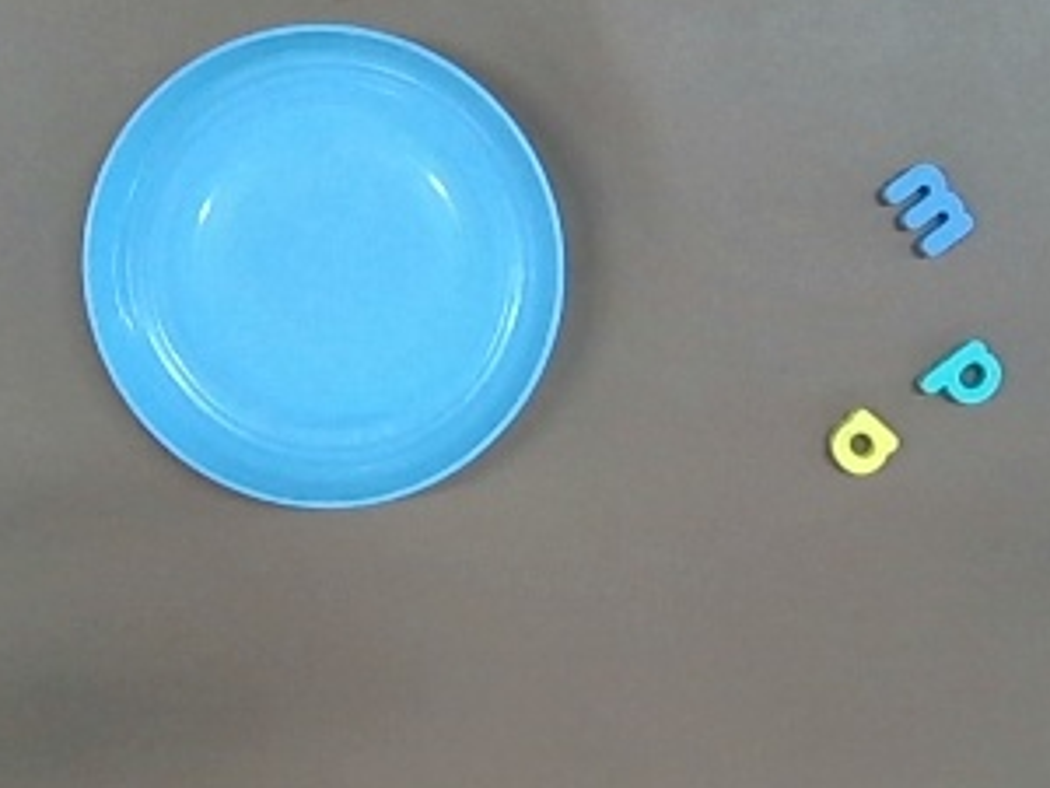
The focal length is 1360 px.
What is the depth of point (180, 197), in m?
0.570
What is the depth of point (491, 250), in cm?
57.3
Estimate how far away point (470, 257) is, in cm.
57.4
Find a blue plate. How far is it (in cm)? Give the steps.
Pixel: (327, 229)
Edge pixels: (323, 26), (323, 506)
Span in the image = 506 - 26 = 480 px
Physical span ≈ 19.7 cm
Depth = focal length × physical span / span in the image = 1360 × 19.7 / 480 = 55.8 cm
